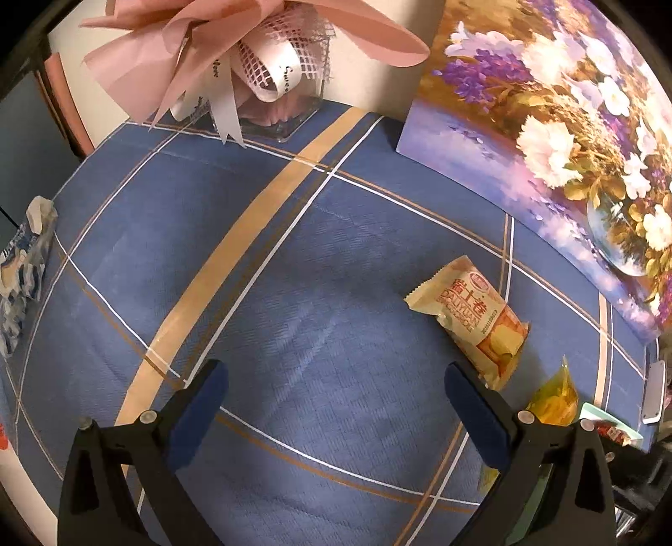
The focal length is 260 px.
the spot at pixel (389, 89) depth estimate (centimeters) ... 26.0
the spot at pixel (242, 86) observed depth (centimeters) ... 15.8
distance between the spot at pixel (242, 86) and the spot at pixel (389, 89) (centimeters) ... 20.3
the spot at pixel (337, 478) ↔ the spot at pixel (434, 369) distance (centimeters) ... 10.4
